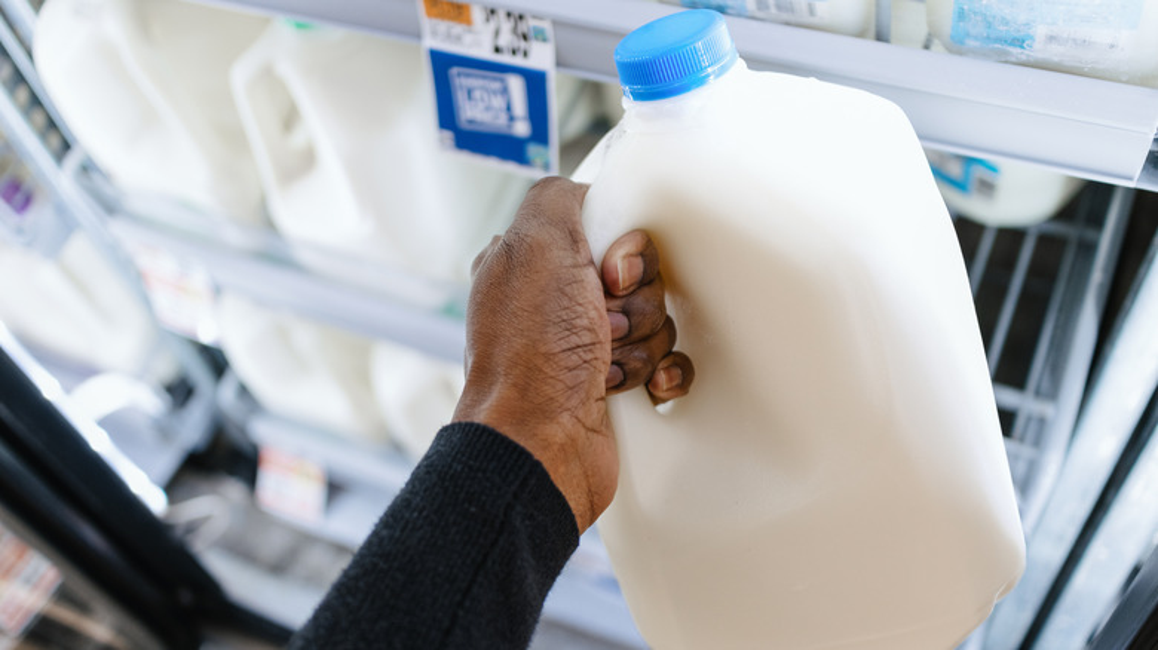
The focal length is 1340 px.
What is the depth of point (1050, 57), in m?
0.506
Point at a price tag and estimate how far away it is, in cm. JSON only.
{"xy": [177, 291], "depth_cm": 88.0}
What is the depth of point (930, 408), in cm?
50.2
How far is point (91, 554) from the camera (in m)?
0.982
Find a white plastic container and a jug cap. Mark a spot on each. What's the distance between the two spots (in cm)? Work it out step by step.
White plastic container: at (362, 155), depth: about 69.3 cm
Jug cap: at (674, 55), depth: about 48.2 cm
Gap across the image: about 14.6 cm
Depth gap = 69.3 - 48.2 = 21.1 cm
Straight-line distance = sqrt(gap across the image^2 + depth gap^2) = sqrt(14.6^2 + 21.1^2) = 25.7 cm
